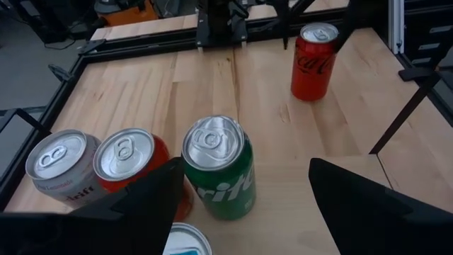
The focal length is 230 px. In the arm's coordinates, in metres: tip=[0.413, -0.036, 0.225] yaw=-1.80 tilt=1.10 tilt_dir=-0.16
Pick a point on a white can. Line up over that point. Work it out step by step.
White can: at (60, 166)
Where the gripper would land: below the image
Error right in the image ~ -0.165 m
Error up in the image ~ 0.051 m
Image right, in the arm's axes = (cos(yaw), sin(yaw)) = (cos(-1.80), sin(-1.80)) = (-0.227, -0.974)
Image up, in the arm's axes = (-sin(yaw), cos(yaw)) = (0.974, -0.227)
Move = error right * image right + error up * image up = -0.165 * (-0.227, -0.974) + 0.051 * (0.974, -0.227) = (0.087, 0.149) m
New position = tip + move = (0.413, -0.036) + (0.087, 0.149) = (0.500, 0.113) m
Length of the move = sqrt(0.087**2 + 0.149**2) = 0.173 m
Already lined up (within 0.02 m)? 0.173 >= 0.02, so no
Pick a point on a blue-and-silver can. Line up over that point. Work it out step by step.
Blue-and-silver can: at (190, 243)
Where the gripper would land: below the image
Error right in the image ~ -0.039 m
Error up in the image ~ -0.017 m (measured parallel to the ground, though from here the point appears above the landing spot)
Image right, in the arm's axes = (cos(yaw), sin(yaw)) = (cos(-1.80), sin(-1.80)) = (-0.227, -0.974)
Image up, in the arm's axes = (-sin(yaw), cos(yaw)) = (0.974, -0.227)
Move = error right * image right + error up * image up = -0.039 * (-0.227, -0.974) + (-0.017) * (0.974, -0.227) = (-0.008, 0.042) m
New position = tip + move = (0.413, -0.036) + (-0.008, 0.042) = (0.405, 0.006) m
Length of the move = sqrt((-0.008)**2 + 0.042**2) = 0.043 m
Already lined up (within 0.02 m)? 0.043 >= 0.02, so no
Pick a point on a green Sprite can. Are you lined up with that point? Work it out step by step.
Green Sprite can: at (220, 170)
Where the gripper would land: below the image
Error right in the image ~ -0.023 m
Error up in the image ~ 0.038 m
Image right, in the arm's axes = (cos(yaw), sin(yaw)) = (cos(-1.80), sin(-1.80)) = (-0.227, -0.974)
Image up, in the arm's axes = (-sin(yaw), cos(yaw)) = (0.974, -0.227)
Move = error right * image right + error up * image up = -0.023 * (-0.227, -0.974) + 0.038 * (0.974, -0.227) = (0.042, 0.014) m
New position = tip + move = (0.413, -0.036) + (0.042, 0.014) = (0.455, -0.022) m
Length of the move = sqrt(0.042**2 + 0.014**2) = 0.044 m
Lined up (within 0.02 m)? 0.044 >= 0.02, so no
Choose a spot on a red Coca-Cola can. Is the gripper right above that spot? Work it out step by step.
Red Coca-Cola can: at (315, 59)
Where the gripper would land: below the image
Error right in the image ~ 0.110 m
Error up in the image ~ 0.256 m
Image right, in the arm's axes = (cos(yaw), sin(yaw)) = (cos(-1.80), sin(-1.80)) = (-0.227, -0.974)
Image up, in the arm's axes = (-sin(yaw), cos(yaw)) = (0.974, -0.227)
Move = error right * image right + error up * image up = 0.110 * (-0.227, -0.974) + 0.256 * (0.974, -0.227) = (0.224, -0.165) m
New position = tip + move = (0.413, -0.036) + (0.224, -0.165) = (0.637, -0.201) m
Length of the move = sqrt(0.224**2 + (-0.165)**2) = 0.278 m
Lined up (within 0.02 m)? 0.278 >= 0.02, so no
